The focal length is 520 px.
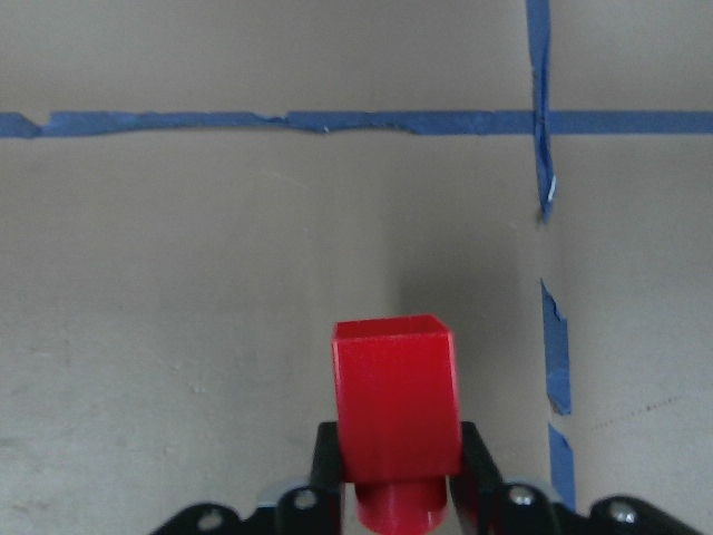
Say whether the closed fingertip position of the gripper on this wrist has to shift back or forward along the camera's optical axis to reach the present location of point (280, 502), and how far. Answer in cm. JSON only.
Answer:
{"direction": "back", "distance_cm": 5.1}

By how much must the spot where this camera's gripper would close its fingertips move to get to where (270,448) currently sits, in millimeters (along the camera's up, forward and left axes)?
(-13, 42, 46)

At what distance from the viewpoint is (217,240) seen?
7.96 inches

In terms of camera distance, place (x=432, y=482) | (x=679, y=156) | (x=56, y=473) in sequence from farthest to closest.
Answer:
(x=679, y=156), (x=56, y=473), (x=432, y=482)

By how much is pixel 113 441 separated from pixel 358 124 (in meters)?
0.156

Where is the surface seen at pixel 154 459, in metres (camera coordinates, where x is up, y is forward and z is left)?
(-0.074, 0.198, 0.078)

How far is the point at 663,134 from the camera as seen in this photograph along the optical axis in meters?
0.219

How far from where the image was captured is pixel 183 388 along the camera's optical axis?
20.0 centimetres

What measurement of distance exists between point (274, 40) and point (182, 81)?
0.040 m

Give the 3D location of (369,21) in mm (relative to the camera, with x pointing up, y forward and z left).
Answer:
(99, 209, -4)

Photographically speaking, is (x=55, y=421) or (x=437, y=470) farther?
(x=55, y=421)

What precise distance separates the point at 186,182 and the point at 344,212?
6.3cm

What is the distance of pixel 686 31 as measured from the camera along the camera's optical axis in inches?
8.70

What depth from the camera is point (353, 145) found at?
0.681 feet

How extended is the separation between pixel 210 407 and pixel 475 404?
4.13 inches

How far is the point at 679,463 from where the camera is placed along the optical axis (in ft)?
0.710

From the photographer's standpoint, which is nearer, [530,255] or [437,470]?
[437,470]

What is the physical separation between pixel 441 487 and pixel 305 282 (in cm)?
10.6

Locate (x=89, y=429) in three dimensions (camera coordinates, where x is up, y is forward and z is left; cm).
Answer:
(-6.2, 19.7, 10.2)

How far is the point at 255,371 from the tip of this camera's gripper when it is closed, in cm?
6.9

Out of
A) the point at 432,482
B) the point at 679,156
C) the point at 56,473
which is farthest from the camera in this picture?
the point at 679,156

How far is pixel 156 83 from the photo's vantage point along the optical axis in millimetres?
201

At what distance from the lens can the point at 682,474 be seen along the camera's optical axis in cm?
21.7

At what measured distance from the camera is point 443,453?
0.420ft

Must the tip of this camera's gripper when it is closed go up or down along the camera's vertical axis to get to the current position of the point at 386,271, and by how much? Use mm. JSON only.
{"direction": "up", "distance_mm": 56}

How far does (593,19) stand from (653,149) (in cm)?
6.1

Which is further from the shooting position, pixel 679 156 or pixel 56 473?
pixel 679 156
